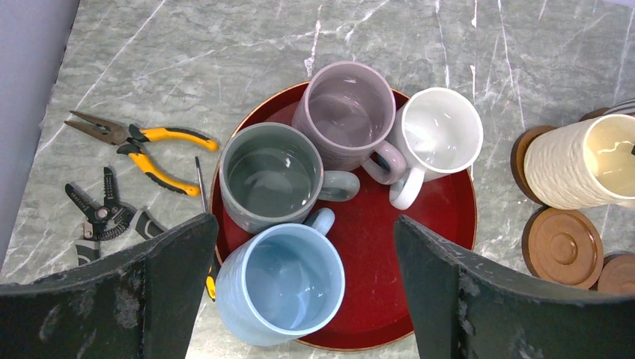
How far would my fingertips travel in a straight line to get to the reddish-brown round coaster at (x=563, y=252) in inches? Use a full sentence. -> The straight-line distance between the gripper tips and the reddish-brown round coaster at (x=563, y=252) is 16.7 inches.
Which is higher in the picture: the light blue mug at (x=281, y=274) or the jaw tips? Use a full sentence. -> In the picture, the jaw tips appear higher than the light blue mug at (x=281, y=274).
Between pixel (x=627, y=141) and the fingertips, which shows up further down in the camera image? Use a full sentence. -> In the camera image, the fingertips appear further down.
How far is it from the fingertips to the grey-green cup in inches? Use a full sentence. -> The straight-line distance between the gripper tips and the grey-green cup is 8.7 inches.
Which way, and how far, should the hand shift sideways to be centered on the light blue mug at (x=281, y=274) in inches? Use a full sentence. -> The lateral move that lines the hand up with the light blue mug at (x=281, y=274) is 1.3 inches to the left.
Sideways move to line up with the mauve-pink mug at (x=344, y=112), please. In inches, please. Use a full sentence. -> The left-right offset of the mauve-pink mug at (x=344, y=112) with respect to the end effector is 1.5 inches to the right.
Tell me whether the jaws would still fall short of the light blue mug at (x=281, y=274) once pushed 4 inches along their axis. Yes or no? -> no
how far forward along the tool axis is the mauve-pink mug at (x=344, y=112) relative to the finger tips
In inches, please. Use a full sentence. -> In the pointing direction, the distance still to close between the jaws and the mauve-pink mug at (x=344, y=112) is 9.0 inches.
